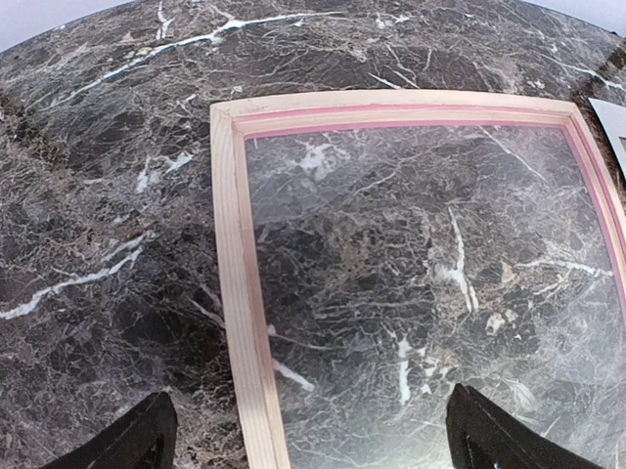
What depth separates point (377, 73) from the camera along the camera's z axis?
0.244 metres

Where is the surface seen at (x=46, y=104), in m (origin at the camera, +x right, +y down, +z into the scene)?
(-0.232, -0.119, 0.223)

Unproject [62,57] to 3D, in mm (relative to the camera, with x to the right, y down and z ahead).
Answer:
(-244, -180, 242)

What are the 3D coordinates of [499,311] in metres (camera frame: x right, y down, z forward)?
(0.128, 0.049, 0.192)

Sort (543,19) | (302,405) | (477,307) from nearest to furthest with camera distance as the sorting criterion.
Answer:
(302,405) → (477,307) → (543,19)

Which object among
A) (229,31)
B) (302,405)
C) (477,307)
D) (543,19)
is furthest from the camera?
(543,19)

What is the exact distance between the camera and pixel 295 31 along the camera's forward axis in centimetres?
25.5

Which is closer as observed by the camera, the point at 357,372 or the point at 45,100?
the point at 357,372

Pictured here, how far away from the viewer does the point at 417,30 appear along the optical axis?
26.8 centimetres

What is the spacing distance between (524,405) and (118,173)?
0.320m

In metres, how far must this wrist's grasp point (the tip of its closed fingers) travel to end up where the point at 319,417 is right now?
0.089

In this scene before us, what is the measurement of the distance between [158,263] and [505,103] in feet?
0.922

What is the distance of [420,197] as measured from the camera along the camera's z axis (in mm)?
212

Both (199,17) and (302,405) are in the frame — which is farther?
(199,17)

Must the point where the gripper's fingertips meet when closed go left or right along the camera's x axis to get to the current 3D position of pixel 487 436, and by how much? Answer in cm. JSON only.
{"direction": "right", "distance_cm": 4.4}

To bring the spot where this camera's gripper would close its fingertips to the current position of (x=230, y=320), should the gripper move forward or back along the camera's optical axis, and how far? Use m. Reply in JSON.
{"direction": "forward", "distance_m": 0.071}

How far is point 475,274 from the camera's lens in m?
0.198

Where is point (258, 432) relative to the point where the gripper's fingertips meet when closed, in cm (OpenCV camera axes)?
(-2.5, 4.4, 5.4)

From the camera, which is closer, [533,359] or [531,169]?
[533,359]

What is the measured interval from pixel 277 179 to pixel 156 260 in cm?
9.1

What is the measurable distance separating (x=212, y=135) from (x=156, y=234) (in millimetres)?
70

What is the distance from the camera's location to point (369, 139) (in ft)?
0.733

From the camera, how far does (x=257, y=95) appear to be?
0.230 m

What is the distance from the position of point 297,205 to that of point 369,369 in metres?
0.106

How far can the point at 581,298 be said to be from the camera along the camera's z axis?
19.7 centimetres

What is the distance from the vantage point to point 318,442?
16.4cm

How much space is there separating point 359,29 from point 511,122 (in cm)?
15.7
